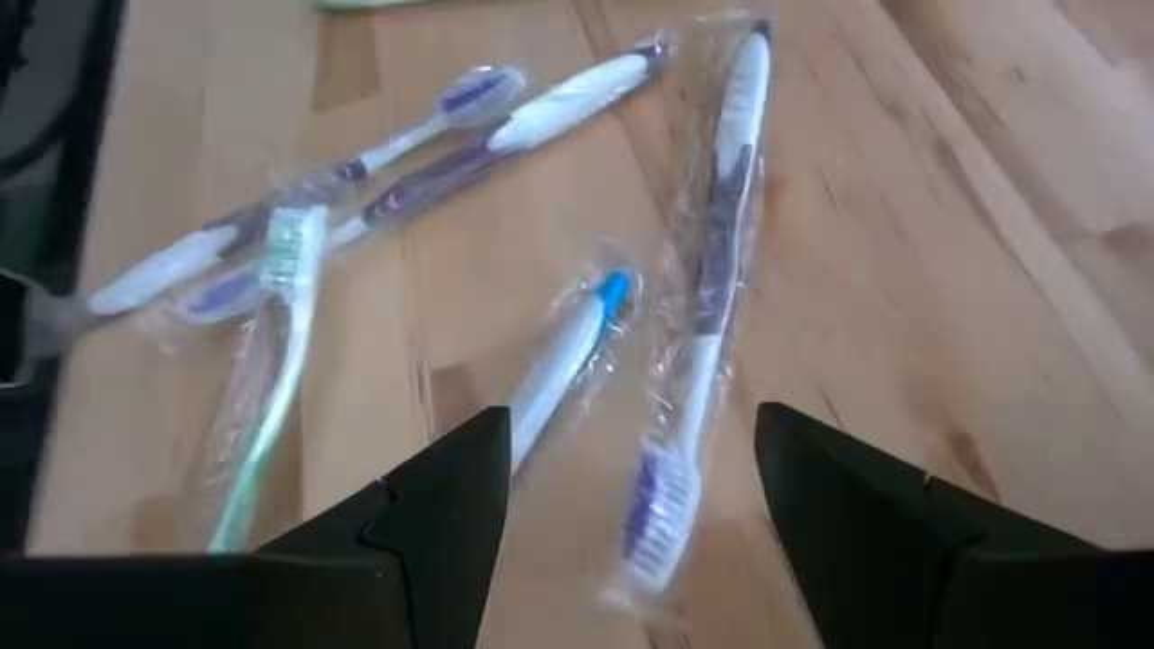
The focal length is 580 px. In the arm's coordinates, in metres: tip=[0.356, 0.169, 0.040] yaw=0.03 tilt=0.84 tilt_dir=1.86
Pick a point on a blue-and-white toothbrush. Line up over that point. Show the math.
Blue-and-white toothbrush: pixel (668, 489)
Where the gripper would land: (673, 462)
Error right in the picture: about 0.000 m
Error up in the picture: about -0.007 m
Picture right, in the arm's axes = (cos(yaw), sin(yaw)) = (cos(0.03), sin(0.03)) = (1.000, 0.030)
Picture up, in the arm's axes = (-sin(yaw), cos(yaw)) = (-0.030, 1.000)
Move = error right * picture right + error up * picture up = 0.000 * (1.000, 0.030) + (-0.007) * (-0.030, 1.000) = (0.000, -0.007) m
Goal = tip + move = (0.356, 0.169) + (0.000, -0.007) = (0.356, 0.162) m
Length of the move = sqrt(0.000^2 + (-0.007)^2) = 0.007 m
Lined up before moving (within 0.02 m)? 0.007 < 0.02, so yes
